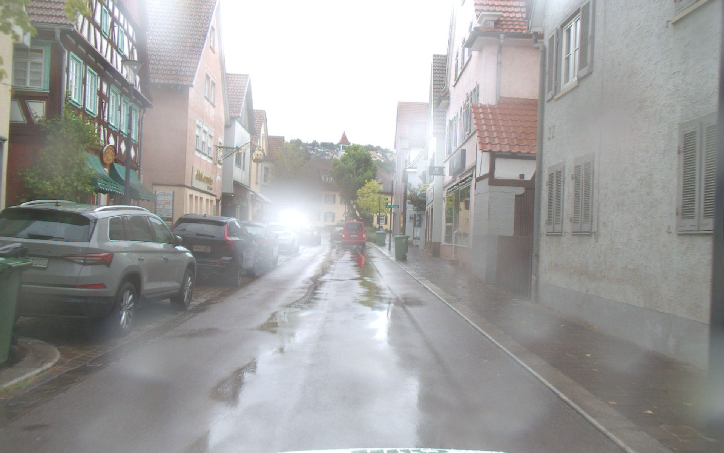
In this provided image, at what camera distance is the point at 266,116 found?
50997 mm

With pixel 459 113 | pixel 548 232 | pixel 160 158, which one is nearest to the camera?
pixel 548 232

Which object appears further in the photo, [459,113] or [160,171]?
[160,171]

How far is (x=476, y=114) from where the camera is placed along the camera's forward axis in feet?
62.1

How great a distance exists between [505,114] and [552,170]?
7.39 m

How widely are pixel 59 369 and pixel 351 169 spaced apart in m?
64.1

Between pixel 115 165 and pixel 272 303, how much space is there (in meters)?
12.4

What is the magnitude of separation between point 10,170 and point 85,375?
1061 cm

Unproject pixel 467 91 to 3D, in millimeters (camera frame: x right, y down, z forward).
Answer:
(3913, -4938, 24000)

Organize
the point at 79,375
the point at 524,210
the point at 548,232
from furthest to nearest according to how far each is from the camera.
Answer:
the point at 524,210, the point at 548,232, the point at 79,375

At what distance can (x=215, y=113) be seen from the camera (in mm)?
34854

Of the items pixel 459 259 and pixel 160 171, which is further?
pixel 160 171

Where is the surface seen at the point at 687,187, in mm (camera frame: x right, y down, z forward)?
(3753, -395, 7152)

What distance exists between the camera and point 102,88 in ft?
64.5

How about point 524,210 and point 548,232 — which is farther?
point 524,210

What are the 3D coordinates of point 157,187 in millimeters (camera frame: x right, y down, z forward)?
(-9917, -1580, 28605)

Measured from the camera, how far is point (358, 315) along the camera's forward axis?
10.5 meters

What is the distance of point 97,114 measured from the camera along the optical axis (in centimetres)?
1927

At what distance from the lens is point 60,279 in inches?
284

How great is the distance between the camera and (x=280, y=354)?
7323 millimetres

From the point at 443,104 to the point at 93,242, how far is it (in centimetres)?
2391

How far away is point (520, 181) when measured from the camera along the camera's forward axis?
1728cm

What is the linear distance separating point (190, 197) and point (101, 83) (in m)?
10.8
